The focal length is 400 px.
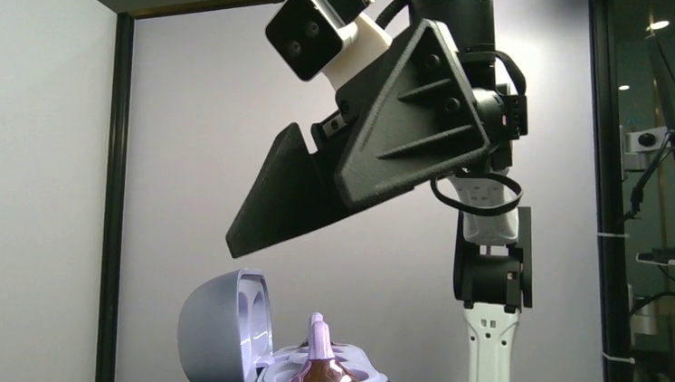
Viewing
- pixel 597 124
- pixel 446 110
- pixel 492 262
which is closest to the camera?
pixel 446 110

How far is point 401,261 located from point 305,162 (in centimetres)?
59.4

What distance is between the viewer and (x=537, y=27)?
753 mm

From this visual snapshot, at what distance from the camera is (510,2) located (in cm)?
76.7

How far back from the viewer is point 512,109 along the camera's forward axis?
29.3 centimetres

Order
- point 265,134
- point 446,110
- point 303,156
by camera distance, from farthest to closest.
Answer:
point 265,134
point 303,156
point 446,110

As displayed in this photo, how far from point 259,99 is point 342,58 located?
2.197 ft

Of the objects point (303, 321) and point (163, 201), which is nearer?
point (303, 321)

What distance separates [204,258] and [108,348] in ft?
1.00

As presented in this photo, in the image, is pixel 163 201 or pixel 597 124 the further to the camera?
pixel 163 201

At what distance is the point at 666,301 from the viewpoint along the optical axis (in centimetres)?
66.9

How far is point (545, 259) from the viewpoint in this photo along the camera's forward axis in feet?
2.37

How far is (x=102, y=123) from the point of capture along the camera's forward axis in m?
0.88

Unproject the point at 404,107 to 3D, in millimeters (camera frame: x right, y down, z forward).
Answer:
(27, -34, 161)

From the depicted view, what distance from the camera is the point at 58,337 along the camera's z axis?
0.77 metres

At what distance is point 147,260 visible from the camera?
88.2 cm

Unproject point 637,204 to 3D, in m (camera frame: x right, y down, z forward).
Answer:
(0.500, 0.022, 0.669)

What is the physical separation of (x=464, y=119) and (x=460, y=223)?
0.38 m

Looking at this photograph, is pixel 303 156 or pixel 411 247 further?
pixel 411 247

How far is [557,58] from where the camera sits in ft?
2.43

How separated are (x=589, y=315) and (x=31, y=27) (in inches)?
45.13

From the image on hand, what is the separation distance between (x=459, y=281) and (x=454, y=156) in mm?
367

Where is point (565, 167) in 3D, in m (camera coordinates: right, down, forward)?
(0.413, -0.044, 0.727)
